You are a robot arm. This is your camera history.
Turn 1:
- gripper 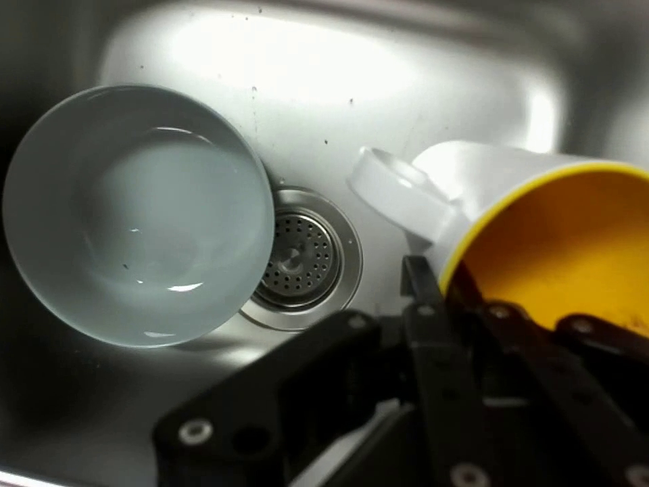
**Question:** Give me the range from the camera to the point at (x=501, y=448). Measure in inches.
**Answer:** 3 inches.

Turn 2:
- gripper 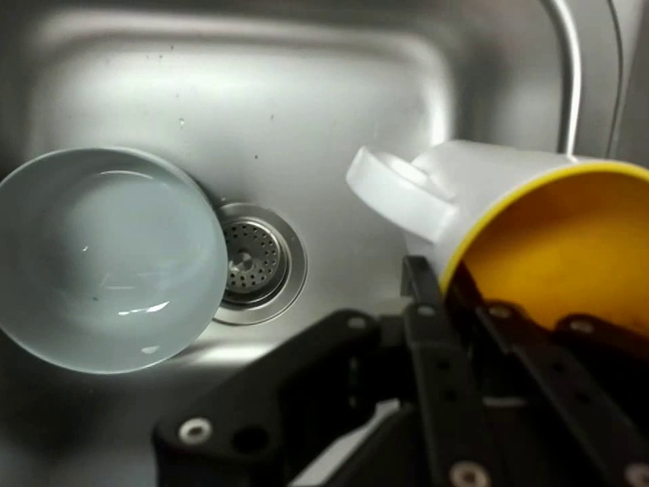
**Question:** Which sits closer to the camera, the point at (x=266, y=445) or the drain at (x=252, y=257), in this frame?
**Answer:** The point at (x=266, y=445).

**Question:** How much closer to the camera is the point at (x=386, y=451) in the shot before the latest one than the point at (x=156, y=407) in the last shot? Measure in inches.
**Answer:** 15 inches.

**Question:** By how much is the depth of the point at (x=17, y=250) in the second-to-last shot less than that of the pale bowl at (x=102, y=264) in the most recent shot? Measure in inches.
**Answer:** 4 inches.

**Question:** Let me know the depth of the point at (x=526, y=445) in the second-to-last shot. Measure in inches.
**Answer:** 3 inches.

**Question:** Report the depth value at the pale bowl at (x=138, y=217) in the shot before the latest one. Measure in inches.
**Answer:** 16 inches.

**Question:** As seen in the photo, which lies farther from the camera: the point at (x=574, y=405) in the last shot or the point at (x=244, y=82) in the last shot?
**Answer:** The point at (x=244, y=82) in the last shot.

